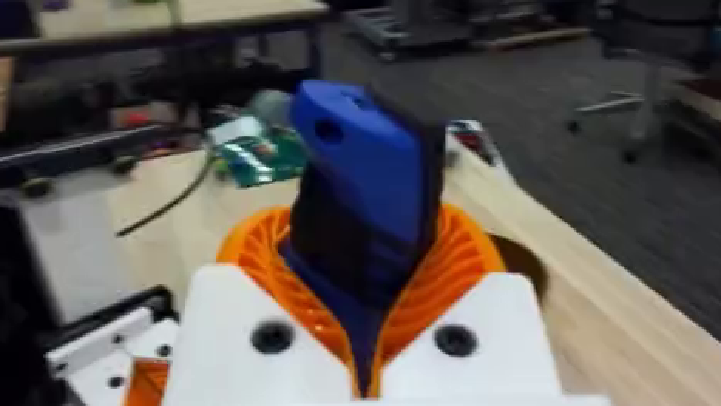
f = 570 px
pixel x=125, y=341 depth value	0.41m.
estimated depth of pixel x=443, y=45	4.01m.
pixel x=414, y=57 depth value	3.96m.
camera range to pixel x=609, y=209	2.23m.
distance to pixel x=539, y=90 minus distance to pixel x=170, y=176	2.43m.
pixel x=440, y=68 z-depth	3.77m.
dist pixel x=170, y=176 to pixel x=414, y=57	3.19m.
